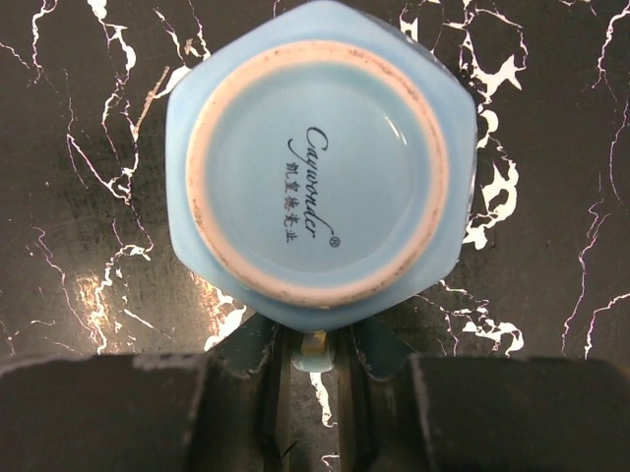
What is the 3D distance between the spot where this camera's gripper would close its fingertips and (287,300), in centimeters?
7.4

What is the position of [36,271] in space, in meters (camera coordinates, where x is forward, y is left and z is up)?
(0.194, 0.144, -0.016)

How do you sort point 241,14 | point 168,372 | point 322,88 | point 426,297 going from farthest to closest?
1. point 426,297
2. point 241,14
3. point 322,88
4. point 168,372

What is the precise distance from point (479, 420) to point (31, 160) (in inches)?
8.69

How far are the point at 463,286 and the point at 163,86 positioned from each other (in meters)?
0.168

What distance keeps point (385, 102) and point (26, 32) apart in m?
0.187

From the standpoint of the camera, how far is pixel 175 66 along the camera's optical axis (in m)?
0.171

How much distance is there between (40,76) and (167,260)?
101mm

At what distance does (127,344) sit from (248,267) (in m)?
0.162

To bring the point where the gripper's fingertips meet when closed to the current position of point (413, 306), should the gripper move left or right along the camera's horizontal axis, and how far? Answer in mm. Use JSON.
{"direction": "right", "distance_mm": 48}

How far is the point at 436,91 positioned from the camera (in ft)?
0.249

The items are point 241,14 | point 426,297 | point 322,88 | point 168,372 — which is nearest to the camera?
point 168,372

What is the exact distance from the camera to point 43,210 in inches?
7.38

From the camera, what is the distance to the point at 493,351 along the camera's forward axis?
192mm

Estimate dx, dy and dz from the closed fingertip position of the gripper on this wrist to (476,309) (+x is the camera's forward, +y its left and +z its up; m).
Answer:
(0.039, -0.079, -0.014)

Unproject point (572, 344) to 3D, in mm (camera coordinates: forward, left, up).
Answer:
(190, -126, -52)

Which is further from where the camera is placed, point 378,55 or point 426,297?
point 426,297

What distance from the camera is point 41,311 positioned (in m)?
0.199

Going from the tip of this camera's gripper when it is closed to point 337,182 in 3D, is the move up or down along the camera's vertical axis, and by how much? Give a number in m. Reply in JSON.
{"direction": "up", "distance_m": 0.030}

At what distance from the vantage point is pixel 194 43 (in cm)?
16.9

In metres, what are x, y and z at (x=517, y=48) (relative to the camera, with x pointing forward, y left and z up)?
(0.163, -0.085, 0.082)

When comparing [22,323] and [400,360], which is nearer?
[400,360]

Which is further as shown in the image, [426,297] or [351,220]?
[426,297]

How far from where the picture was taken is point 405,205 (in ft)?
0.240

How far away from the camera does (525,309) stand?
18.7 centimetres

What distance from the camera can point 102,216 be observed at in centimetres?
18.7

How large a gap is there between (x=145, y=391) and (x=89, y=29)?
0.194 metres
